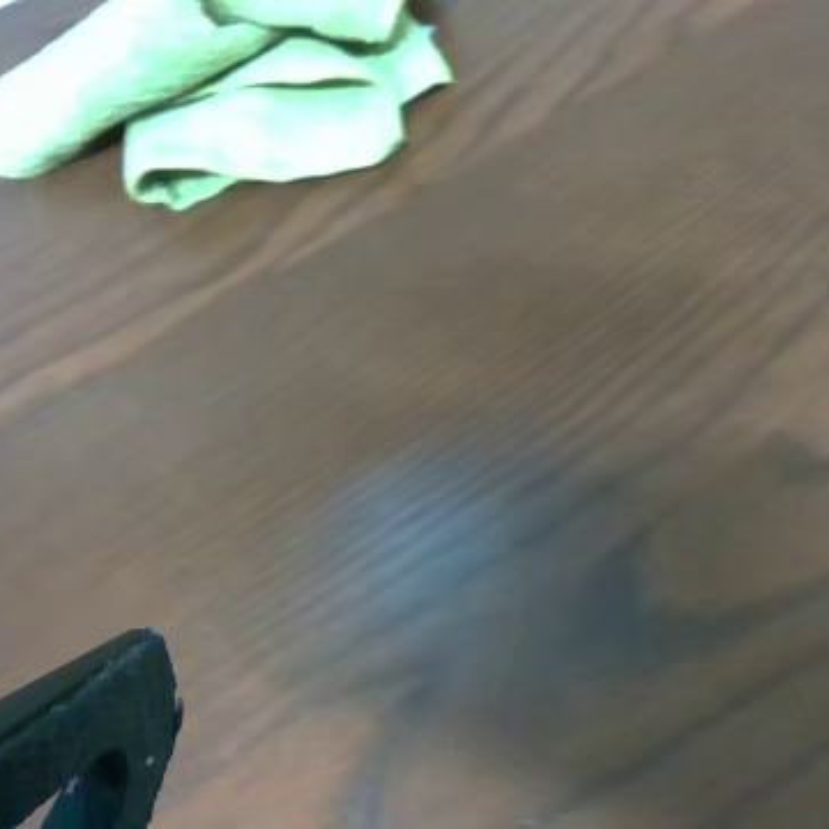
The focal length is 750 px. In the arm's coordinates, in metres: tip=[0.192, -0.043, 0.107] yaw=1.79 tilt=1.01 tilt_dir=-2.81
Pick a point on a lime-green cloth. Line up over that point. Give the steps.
Lime-green cloth: at (284, 118)
Where the gripper would land: (605, 793)
Gap right in the picture: about -0.132 m
Gap up in the picture: about 0.276 m
Picture right, in the arm's axes = (cos(yaw), sin(yaw)) = (cos(1.79), sin(1.79)) = (-0.217, 0.976)
Picture up, in the arm's axes = (-sin(yaw), cos(yaw)) = (-0.976, -0.217)
Move = gap right * picture right + gap up * picture up = -0.132 * (-0.217, 0.976) + 0.276 * (-0.976, -0.217) = (-0.241, -0.189) m
New position = tip + move = (0.192, -0.043) + (-0.241, -0.189) = (-0.049, -0.232) m
Distance to move = sqrt((-0.241)^2 + (-0.189)^2) = 0.306 m
Lined up to begin with (within 0.02 m)? 0.306 >= 0.02, so no
